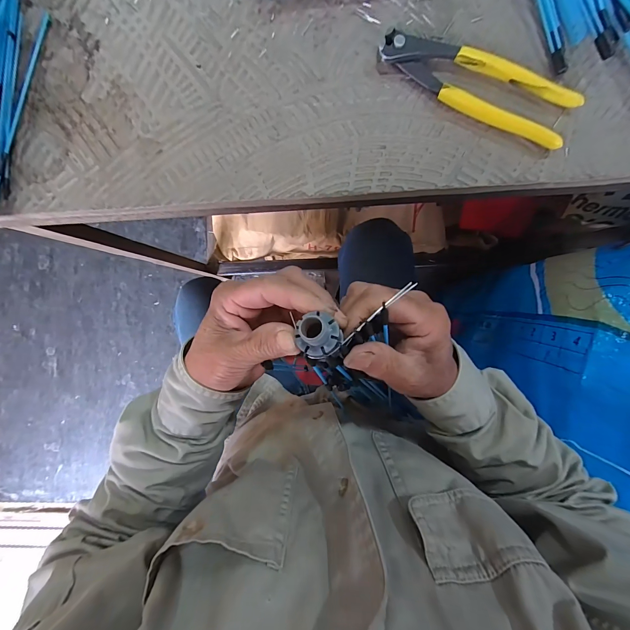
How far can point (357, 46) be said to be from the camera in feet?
0.897

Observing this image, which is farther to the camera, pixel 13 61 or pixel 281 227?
pixel 281 227

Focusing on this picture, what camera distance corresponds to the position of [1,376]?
107.4cm

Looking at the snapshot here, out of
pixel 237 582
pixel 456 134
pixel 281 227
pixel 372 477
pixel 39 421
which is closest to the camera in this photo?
pixel 237 582

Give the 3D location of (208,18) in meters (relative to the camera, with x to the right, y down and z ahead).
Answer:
(-0.095, -0.264, 0.281)

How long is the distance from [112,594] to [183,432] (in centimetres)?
9.6

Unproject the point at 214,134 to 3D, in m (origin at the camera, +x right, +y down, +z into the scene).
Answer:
(-0.089, -0.160, 0.280)

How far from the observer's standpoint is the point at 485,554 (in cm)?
18.0

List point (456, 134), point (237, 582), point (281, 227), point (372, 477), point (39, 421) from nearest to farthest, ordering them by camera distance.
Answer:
point (237, 582), point (372, 477), point (456, 134), point (281, 227), point (39, 421)

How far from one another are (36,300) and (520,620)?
1419 mm

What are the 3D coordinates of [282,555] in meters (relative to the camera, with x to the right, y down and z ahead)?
(-0.019, 0.140, 0.183)

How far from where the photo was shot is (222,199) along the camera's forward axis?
28.1 cm

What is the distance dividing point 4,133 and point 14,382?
116.4 centimetres

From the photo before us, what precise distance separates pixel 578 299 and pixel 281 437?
1.458ft

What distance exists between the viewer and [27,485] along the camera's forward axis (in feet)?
3.566

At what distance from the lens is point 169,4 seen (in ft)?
0.926

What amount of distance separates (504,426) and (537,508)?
5.7 cm

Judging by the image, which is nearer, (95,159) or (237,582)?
(237,582)

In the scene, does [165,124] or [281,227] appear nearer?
[165,124]

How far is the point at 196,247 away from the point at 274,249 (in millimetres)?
311

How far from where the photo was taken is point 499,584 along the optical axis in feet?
0.548

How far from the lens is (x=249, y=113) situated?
10.97 inches

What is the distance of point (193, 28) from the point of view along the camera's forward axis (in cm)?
28.1
